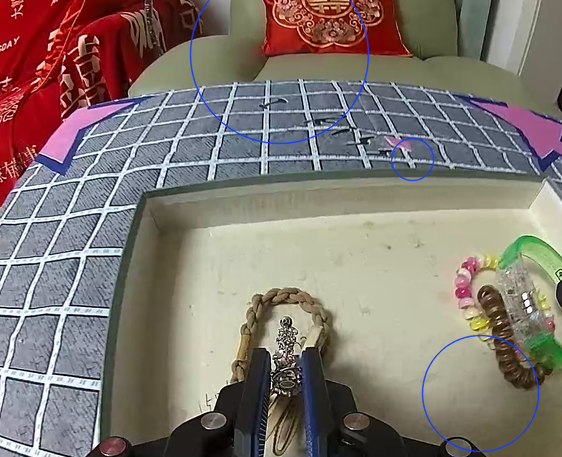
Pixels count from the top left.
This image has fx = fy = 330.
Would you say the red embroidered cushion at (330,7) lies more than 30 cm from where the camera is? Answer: Yes
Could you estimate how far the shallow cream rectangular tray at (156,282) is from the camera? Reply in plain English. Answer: The z-distance from the camera to the shallow cream rectangular tray at (156,282) is 16.6 cm.
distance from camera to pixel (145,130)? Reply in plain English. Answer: Along the camera's viewing axis, pixel (145,130) is 29.9 cm out.
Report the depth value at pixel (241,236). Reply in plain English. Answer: Pixel (241,236) lies at roughly 19.3 cm from the camera.
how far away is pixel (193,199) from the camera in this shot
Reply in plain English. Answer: Pixel (193,199) has a depth from the camera of 18.4 cm.
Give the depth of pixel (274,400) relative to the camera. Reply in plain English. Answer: The camera's distance to pixel (274,400) comes out to 12.4 cm.
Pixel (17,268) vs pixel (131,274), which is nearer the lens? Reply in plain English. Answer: In this photo, of pixel (17,268) and pixel (131,274), the one closer to the camera is pixel (131,274).
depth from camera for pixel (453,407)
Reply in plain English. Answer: Pixel (453,407) lies at roughly 11.9 cm from the camera.
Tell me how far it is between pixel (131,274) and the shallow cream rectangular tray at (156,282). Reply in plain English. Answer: The actual distance between pixel (131,274) and the shallow cream rectangular tray at (156,282) is close to 2.3 cm.
